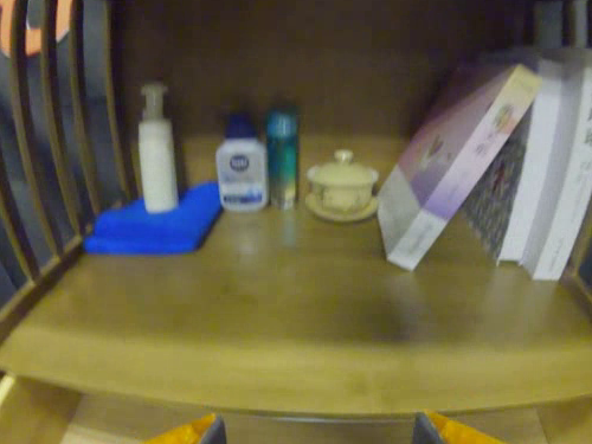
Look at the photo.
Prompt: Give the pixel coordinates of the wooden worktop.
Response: (315,314)

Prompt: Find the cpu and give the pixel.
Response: Not in the image.

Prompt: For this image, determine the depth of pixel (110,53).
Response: Approximately 39.2 centimetres.

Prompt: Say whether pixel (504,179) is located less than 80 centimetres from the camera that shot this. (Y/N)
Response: Y.

